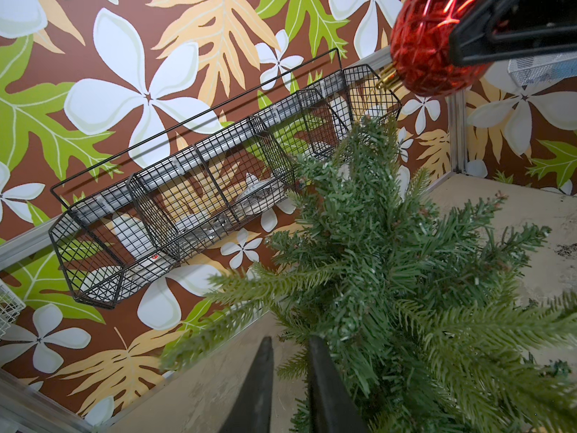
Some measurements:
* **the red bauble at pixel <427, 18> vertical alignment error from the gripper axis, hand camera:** Up: 11.3 cm.
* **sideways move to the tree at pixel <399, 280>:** Right: 8.5 cm.
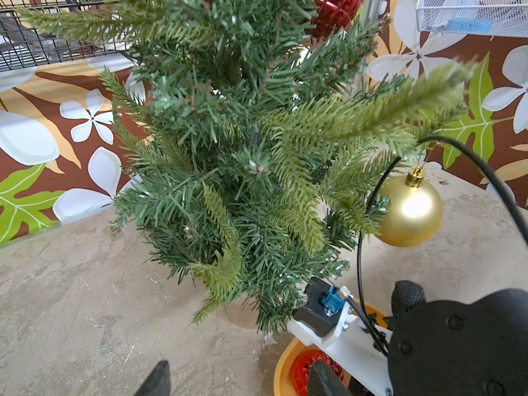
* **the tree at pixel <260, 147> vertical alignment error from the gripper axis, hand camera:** Up: 4.7 cm.
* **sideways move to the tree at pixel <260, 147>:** Right: 1.3 cm.
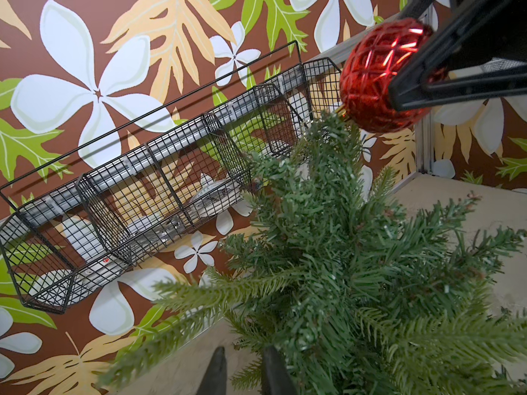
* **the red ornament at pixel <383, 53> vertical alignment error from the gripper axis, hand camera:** Up: 10.2 cm.
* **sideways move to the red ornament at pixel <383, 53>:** Right: 7.1 cm.
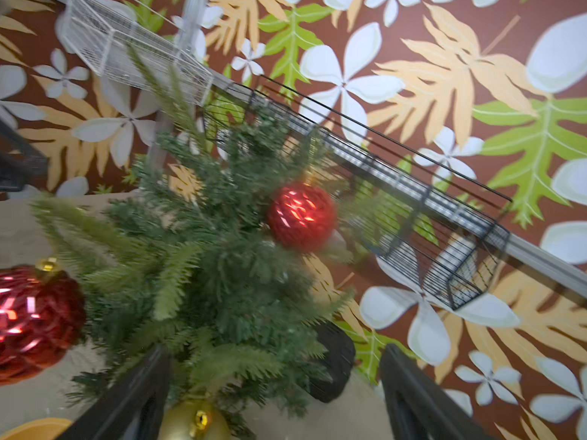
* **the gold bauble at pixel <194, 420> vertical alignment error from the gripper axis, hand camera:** Down: 8.8 cm.
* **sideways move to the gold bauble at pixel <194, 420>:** Left: 5.0 cm.
